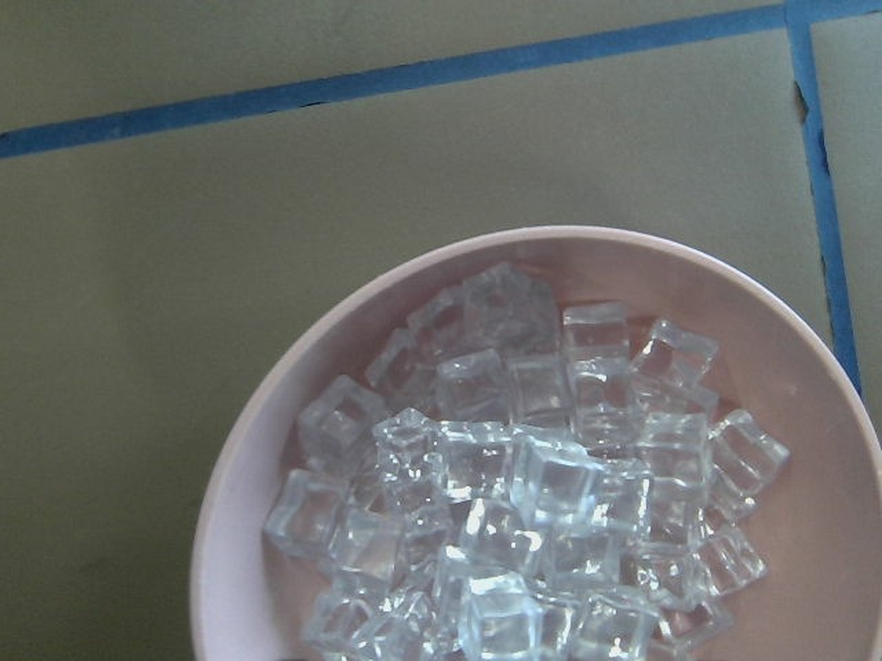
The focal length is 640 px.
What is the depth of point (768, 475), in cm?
22.1
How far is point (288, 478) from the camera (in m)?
0.22
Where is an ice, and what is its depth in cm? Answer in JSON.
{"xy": [301, 522], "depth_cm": 21.8}
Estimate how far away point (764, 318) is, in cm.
18.6
